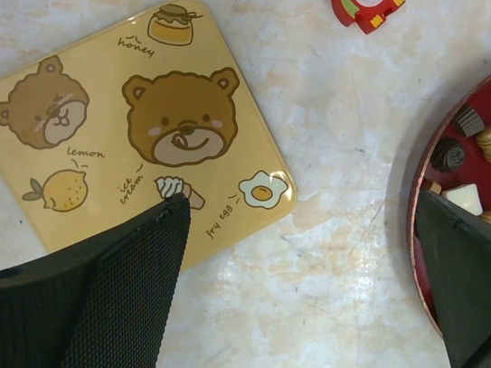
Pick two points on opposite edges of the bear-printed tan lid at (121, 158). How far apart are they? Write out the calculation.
True size ≈ 18.1 cm
Opposite edges: (22, 208), (251, 94)
Apparent size = √((251 − 22)² + (208 − 94)²) = 256 px
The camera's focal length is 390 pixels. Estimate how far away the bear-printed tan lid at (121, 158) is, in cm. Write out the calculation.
Depth = focal length × true size ÷ apparent size = 390 × 18.1 ÷ 256 = 27.6 cm
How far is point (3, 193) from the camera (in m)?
0.281
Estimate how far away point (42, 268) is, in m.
0.078
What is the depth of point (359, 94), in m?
0.321
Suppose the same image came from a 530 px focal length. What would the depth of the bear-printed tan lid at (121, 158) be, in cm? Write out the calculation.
Depth = focal length × true size ÷ apparent size = 530 × 18.1 ÷ 256 = 37.5 cm
